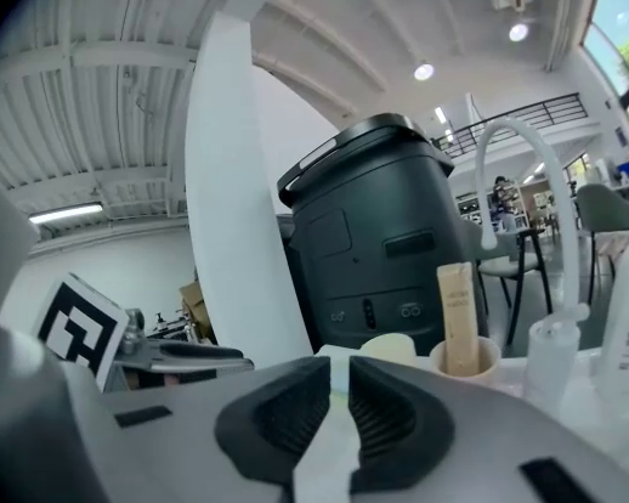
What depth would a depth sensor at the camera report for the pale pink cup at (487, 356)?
0.131 m
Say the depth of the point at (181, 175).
2.102 m
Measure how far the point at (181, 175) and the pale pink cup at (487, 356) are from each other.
2.979 m
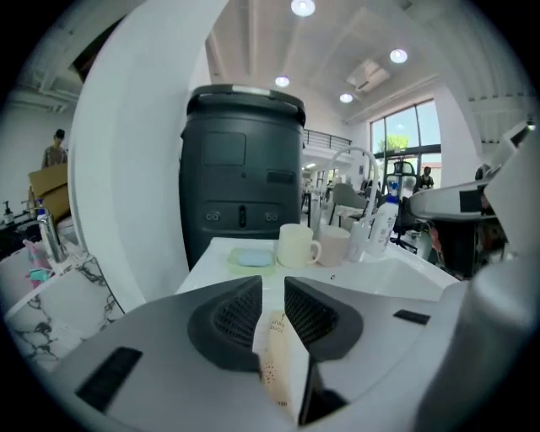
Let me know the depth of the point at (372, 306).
0.049 m
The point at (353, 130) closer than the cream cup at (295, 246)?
Nope
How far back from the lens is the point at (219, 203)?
0.454 m
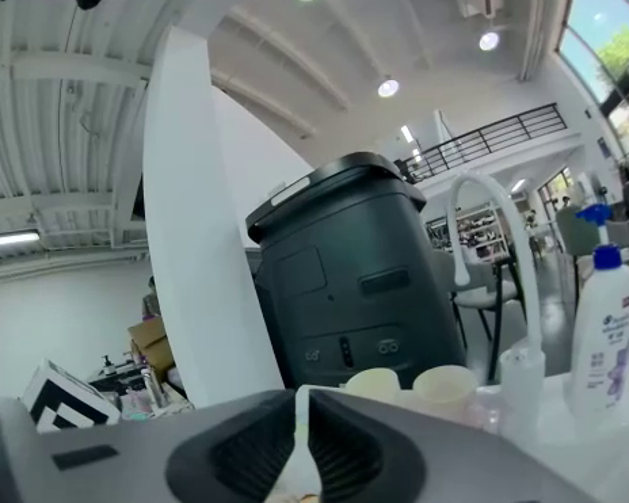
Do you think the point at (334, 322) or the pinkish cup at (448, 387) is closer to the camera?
The pinkish cup at (448, 387)
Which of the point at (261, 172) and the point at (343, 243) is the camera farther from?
The point at (261, 172)
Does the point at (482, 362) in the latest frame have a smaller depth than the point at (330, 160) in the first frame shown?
Nope
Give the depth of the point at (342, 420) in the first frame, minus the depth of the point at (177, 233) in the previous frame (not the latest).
-0.162 m
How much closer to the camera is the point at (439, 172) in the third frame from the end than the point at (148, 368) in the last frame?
0.156 m
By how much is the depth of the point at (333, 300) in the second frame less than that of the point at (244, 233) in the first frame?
0.462 m
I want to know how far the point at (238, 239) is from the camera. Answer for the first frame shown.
0.509 m
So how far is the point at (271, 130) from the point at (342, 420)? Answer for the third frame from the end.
2.226 m
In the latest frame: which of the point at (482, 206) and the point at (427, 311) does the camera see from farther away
The point at (482, 206)
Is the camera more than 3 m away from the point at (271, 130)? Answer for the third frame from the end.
Nope
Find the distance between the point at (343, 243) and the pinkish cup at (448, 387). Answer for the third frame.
0.390 m
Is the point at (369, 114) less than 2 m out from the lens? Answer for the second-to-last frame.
Nope
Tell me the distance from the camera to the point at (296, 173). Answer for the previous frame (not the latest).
0.519 m
